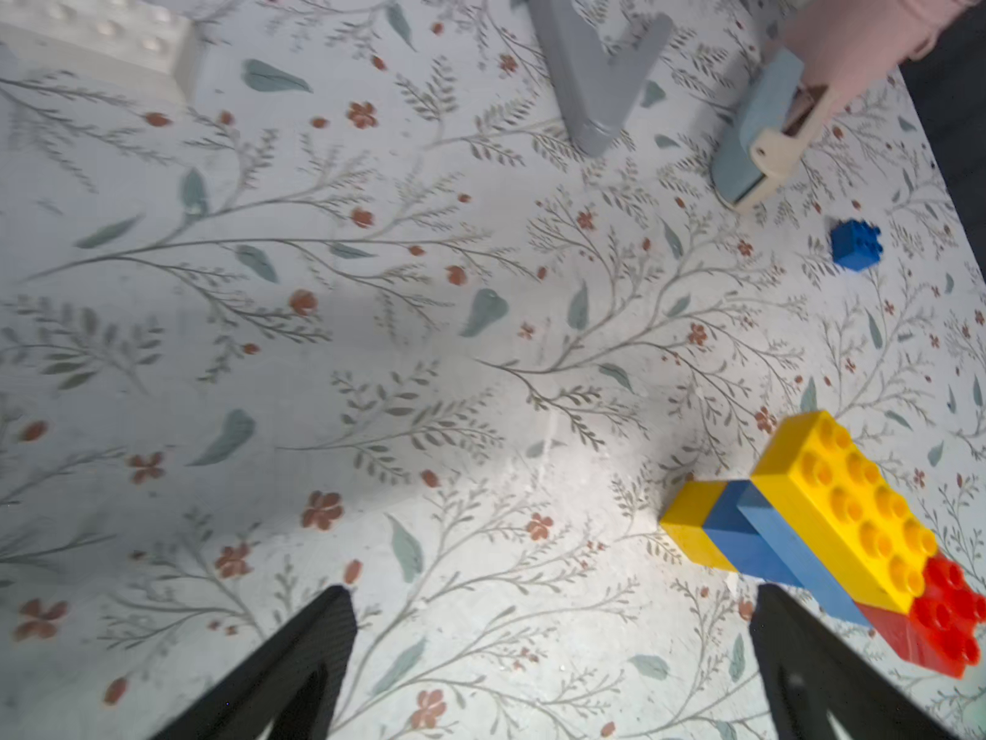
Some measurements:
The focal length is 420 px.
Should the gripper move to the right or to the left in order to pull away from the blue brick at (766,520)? left
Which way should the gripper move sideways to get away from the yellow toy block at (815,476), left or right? left
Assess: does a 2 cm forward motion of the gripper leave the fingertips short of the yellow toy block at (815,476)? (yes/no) yes
